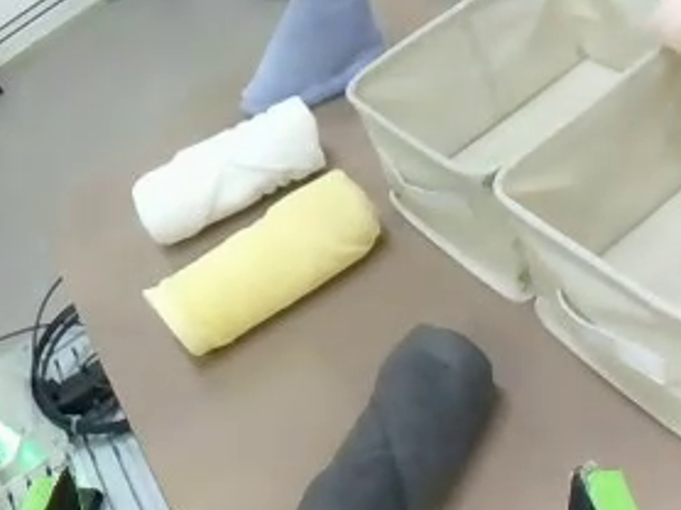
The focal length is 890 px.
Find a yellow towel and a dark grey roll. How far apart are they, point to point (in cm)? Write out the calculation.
Yellow towel: at (319, 229), depth ≈ 79.6 cm
Dark grey roll: at (395, 469), depth ≈ 57.6 cm
Difference in the image plane ≈ 17.0 cm
Depth difference = 79.6 − 57.6 = 22.0 cm
Straight-line distance = √(difference in the image plane² + depth difference²) = √(17.0² + 22.0²) = 27.8 cm
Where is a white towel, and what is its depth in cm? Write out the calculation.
Location: (238, 167)
Opposite edges: (139, 217), (314, 128)
Span in the image = √((314 − 139)² + (217 − 128)²) = 196 px
Physical span ≈ 20.9 cm
Depth = focal length × physical span ÷ span in the image = 890 × 20.9 ÷ 196 = 94.9 cm
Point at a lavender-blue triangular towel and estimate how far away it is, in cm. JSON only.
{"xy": [324, 40], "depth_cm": 101.2}
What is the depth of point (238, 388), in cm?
78.6
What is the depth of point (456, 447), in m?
0.60
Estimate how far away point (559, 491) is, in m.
0.59
